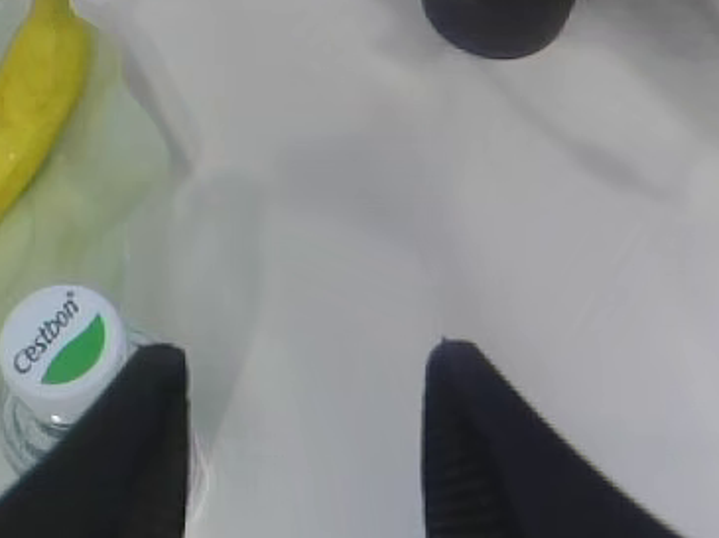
Relative to my gripper, is the bottle cap at (67, 345) on the left or the right?
Answer: Left
